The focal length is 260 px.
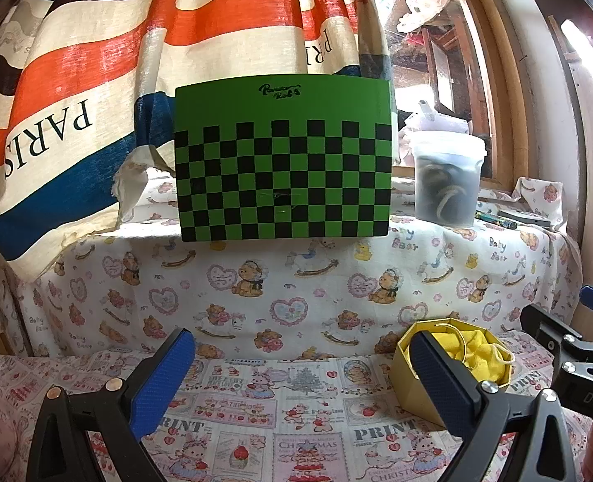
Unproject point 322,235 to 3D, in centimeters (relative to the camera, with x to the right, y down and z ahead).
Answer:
(2.0, -0.4, 20.1)

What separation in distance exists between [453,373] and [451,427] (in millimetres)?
20

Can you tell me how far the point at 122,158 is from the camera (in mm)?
217

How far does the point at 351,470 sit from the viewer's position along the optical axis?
0.393 feet

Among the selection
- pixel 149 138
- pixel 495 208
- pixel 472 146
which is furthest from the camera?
pixel 495 208

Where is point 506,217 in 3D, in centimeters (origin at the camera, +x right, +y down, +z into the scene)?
(32.4, -4.3, 29.3)

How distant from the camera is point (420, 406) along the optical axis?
159 mm

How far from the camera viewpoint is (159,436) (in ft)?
0.441

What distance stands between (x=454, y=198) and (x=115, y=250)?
0.368 meters

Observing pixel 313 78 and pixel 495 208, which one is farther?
pixel 495 208

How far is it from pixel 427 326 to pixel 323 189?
18.5cm

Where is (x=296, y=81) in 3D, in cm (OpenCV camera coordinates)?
(-0.1, -12.1, 16.5)

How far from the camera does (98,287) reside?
0.742ft

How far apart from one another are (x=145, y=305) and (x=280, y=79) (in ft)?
0.827

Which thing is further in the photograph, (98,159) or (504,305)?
(504,305)

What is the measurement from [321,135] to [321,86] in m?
0.040

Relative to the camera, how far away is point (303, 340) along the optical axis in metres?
0.249

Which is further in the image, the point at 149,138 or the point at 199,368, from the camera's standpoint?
the point at 199,368

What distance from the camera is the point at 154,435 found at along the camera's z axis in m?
0.134

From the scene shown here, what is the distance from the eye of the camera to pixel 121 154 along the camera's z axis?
21.6cm

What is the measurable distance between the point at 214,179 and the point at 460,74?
103.6cm

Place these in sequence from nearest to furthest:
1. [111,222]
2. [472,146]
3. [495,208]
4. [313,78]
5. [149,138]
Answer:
[313,78] → [149,138] → [472,146] → [111,222] → [495,208]

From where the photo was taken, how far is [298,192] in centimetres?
19.0
